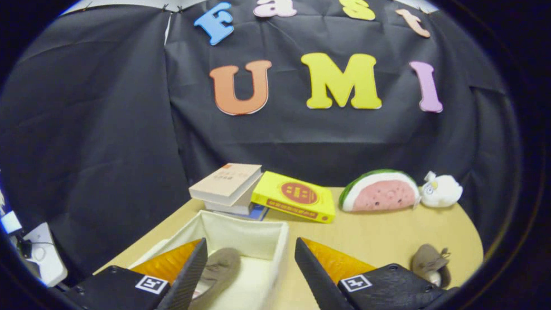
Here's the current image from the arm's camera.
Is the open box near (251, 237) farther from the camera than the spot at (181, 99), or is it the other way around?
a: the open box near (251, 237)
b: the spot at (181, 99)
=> b: the spot at (181, 99)
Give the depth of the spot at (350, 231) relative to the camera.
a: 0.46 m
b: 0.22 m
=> a: 0.46 m
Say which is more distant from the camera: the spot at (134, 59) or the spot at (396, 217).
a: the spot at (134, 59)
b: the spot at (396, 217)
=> a: the spot at (134, 59)
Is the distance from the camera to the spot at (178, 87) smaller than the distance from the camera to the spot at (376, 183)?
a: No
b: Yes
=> a: No
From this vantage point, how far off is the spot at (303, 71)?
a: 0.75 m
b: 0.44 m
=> a: 0.75 m
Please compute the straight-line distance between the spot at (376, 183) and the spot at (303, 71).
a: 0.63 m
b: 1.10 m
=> a: 0.63 m
